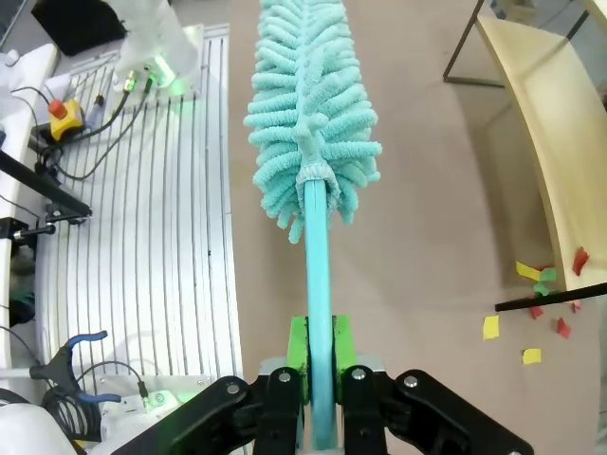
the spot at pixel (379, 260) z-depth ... 0.459 m
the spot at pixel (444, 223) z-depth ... 0.470 m
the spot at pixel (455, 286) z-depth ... 0.447 m
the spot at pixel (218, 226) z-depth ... 0.617 m
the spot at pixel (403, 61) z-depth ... 0.543 m
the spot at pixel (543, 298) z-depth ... 0.321 m
